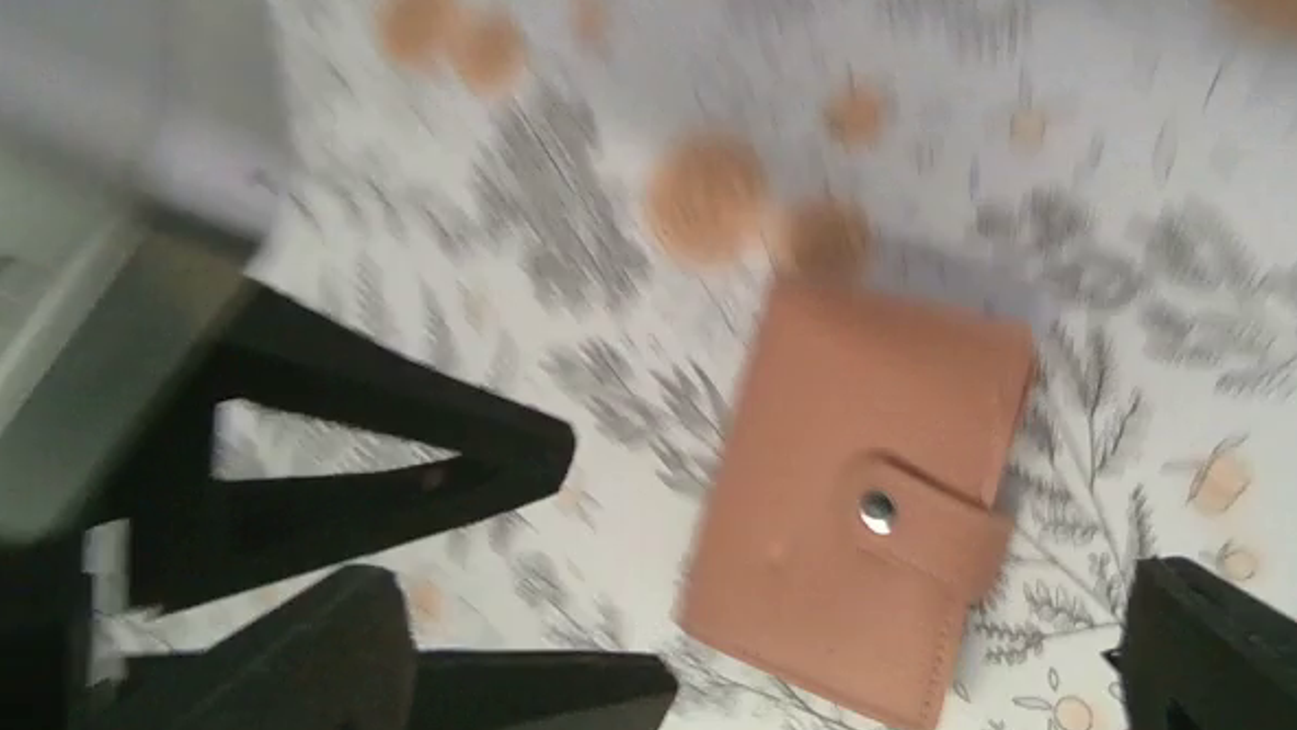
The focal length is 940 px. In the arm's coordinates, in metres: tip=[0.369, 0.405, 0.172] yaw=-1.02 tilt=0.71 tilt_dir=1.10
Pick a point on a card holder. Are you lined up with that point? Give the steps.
Card holder: at (851, 540)
Spot straight below the gripper: (1040, 495)
Error right in the picture ≈ -0.044 m
Error up in the picture ≈ -0.011 m
Picture right, in the arm's axes = (cos(yaw), sin(yaw)) = (cos(-1.02), sin(-1.02)) = (0.523, -0.852)
Picture up, in the arm's axes = (-sin(yaw), cos(yaw)) = (0.852, 0.523)
Move = error right * picture right + error up * picture up = -0.044 * (0.523, -0.852) + (-0.011) * (0.852, 0.523) = (-0.032, 0.032) m
Goal = tip + move = (0.369, 0.405) + (-0.032, 0.032) = (0.337, 0.437) m
Distance to move = sqrt((-0.032)^2 + 0.032^2) = 0.045 m
Lined up (within 0.02 m)? 0.045 >= 0.02, so no
